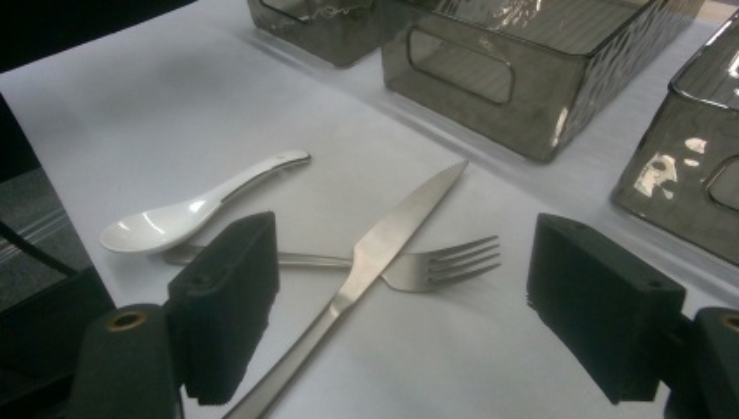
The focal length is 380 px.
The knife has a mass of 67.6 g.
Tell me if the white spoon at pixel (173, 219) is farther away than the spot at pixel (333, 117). no
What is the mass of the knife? The knife has a mass of 67.6 g.
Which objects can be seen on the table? spoon, knife, fork, translucent bins
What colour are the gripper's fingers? black
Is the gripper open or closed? The gripper is open.
